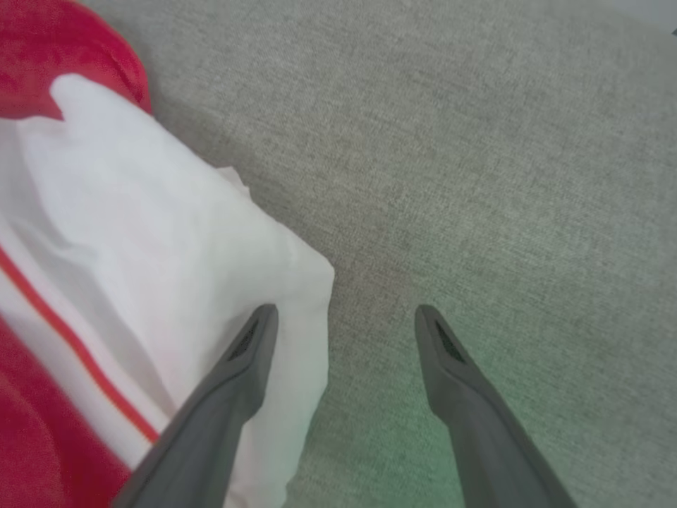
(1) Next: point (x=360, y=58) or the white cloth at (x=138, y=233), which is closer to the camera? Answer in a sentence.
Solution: It's the white cloth at (x=138, y=233).
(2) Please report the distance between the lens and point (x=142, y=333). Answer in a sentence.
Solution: I'd estimate 104 millimeters.
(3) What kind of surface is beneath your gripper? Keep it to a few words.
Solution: A grey woven fabric surface
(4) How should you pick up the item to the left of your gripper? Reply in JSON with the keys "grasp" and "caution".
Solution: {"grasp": "pinch a raised fold or edge between both fingers", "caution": "close gently and avoid catching the fabric underneath"}
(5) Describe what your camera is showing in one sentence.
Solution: Two dark gripper fingers reach over a grey woven surface, with a crumpled red and white cloth lying on the left.
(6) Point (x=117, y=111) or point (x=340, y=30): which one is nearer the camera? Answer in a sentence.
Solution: Point (x=117, y=111) sits closer.
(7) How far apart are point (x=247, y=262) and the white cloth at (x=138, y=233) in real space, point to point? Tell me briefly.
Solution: Straight line: 35 millimeters.
